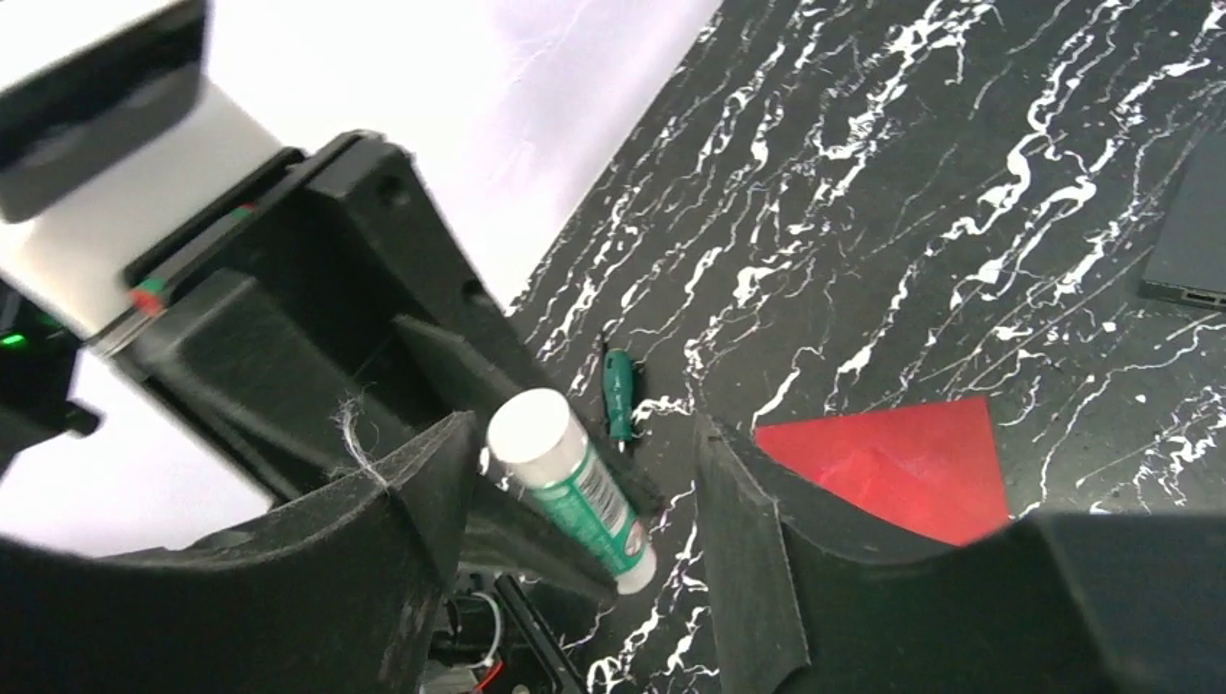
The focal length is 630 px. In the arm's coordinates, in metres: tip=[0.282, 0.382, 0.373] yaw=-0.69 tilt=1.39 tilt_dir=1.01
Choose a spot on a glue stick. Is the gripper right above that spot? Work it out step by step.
Glue stick: pixel (571, 490)
Spot straight below the gripper: (581, 427)
Error right in the image ≈ -0.002 m
Error up in the image ≈ -0.015 m
Image right, in the arm's axes = (cos(yaw), sin(yaw)) = (cos(-0.69), sin(-0.69)) = (0.771, -0.637)
Image up, in the arm's axes = (-sin(yaw), cos(yaw)) = (0.637, 0.771)
Move = error right × image right + error up × image up = -0.002 × (0.771, -0.637) + (-0.015) × (0.637, 0.771) = (-0.011, -0.010) m
New position = tip + move = (0.282, 0.382) + (-0.011, -0.010) = (0.271, 0.372) m
Length of the move = √((-0.011)² + (-0.010)²) = 0.015 m
Lined up (within 0.02 m)? 0.015 < 0.02, so yes
